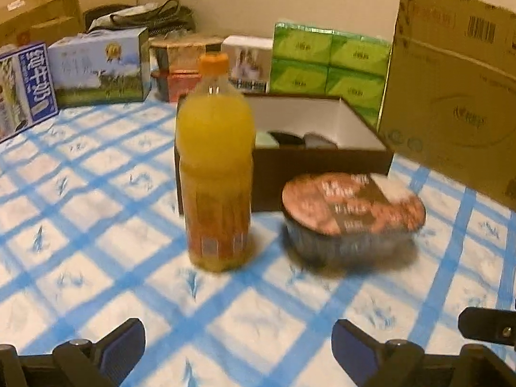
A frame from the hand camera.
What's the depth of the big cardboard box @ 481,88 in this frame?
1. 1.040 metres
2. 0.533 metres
2. 0.533 metres
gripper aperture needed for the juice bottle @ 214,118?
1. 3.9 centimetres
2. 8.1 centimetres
2. 8.1 centimetres
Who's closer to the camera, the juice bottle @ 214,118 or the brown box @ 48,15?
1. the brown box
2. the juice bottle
2. the juice bottle
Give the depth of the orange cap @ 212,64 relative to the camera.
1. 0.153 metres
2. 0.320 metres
2. 0.320 metres
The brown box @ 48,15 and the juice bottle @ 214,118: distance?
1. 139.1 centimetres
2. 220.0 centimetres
1. 139.1 centimetres
